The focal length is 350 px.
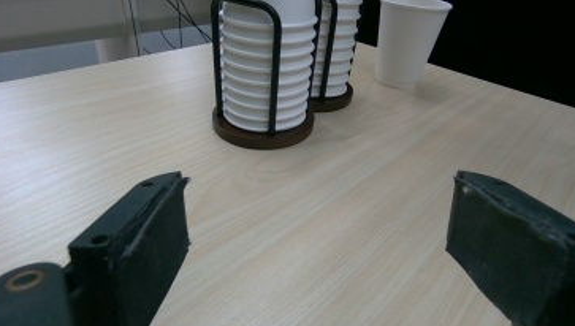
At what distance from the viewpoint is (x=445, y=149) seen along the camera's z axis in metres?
0.315

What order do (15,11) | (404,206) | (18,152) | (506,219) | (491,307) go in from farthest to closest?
(15,11) → (18,152) → (404,206) → (491,307) → (506,219)

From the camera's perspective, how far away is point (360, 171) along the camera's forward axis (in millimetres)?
281

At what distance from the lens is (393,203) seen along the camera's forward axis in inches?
9.95

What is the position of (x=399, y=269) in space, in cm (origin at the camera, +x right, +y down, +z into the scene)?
(6.8, 6.5, 20.6)

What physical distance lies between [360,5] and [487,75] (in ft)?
1.527

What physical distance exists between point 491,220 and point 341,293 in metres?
0.127

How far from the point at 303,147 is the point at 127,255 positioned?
24.4cm

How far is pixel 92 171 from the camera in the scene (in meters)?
0.264

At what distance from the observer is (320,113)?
0.355m

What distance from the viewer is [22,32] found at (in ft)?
2.774

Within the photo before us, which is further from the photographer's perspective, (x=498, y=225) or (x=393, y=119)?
(x=393, y=119)

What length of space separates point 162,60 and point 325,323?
0.394 metres

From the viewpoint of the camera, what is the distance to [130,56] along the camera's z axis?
41.23 inches

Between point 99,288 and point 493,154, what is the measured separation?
0.337m

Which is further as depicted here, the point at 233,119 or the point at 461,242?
the point at 233,119

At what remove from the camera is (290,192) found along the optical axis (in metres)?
0.257

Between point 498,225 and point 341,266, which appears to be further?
point 341,266

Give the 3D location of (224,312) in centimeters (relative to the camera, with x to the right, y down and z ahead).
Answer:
(-3.3, 7.8, 18.0)

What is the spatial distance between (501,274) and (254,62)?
230mm

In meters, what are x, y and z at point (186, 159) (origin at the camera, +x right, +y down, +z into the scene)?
(-0.083, -0.003, 0.282)

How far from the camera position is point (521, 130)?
35.2 cm

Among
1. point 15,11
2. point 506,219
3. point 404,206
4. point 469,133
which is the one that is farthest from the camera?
point 15,11
